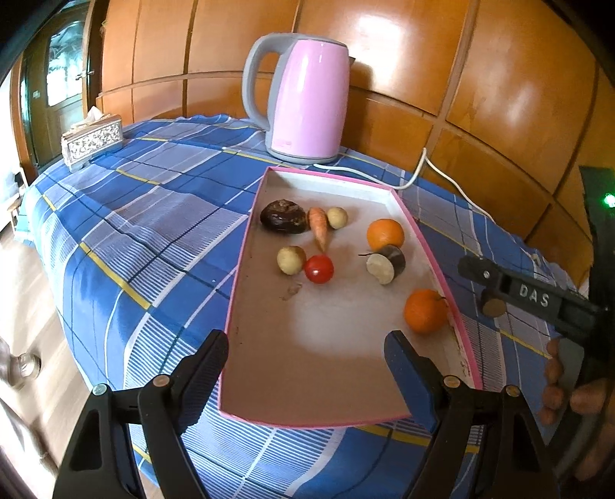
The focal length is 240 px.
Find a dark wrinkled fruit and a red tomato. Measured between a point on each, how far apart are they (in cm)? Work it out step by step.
Dark wrinkled fruit: pixel (283, 215), depth ~ 23.7 cm
Red tomato: pixel (319, 267), depth ~ 19.8 cm
Offset across the image ~ 6.3 cm
Depth offset = 23.7 - 19.8 = 3.9 cm
Total distance = sqrt(offset across the image**2 + depth offset**2) = sqrt(6.3**2 + 3.9**2) = 7.4 cm
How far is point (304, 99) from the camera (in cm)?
31.7
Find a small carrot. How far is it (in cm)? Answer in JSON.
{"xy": [317, 217], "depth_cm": 25.3}
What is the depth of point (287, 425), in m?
0.106
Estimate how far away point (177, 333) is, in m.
0.156
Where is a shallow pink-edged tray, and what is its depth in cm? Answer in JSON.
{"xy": [306, 362], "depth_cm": 16.1}
